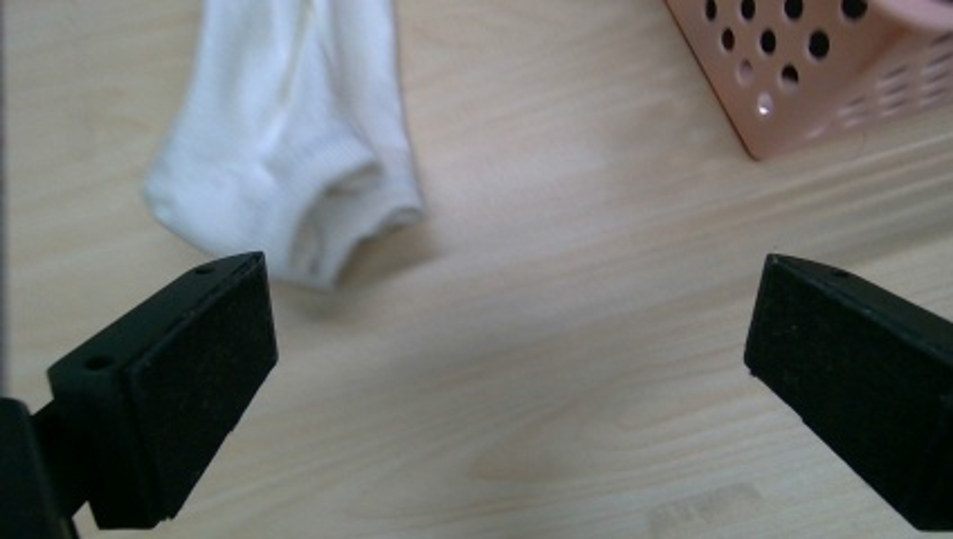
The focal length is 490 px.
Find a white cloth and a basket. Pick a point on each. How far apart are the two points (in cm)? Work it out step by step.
White cloth: pixel (282, 178), depth ≈ 14.9 cm
Basket: pixel (821, 68), depth ≈ 14.6 cm
Gap in the image plane ≈ 16.7 cm
Depth gap = 14.9 - 14.6 = 0.3 cm
Total distance = √(gap in the image plane² + depth gap²) = √(16.7² + 0.3²) = 16.7 cm
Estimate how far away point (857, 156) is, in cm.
19.5
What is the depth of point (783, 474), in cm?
16.4
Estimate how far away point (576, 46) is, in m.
0.212
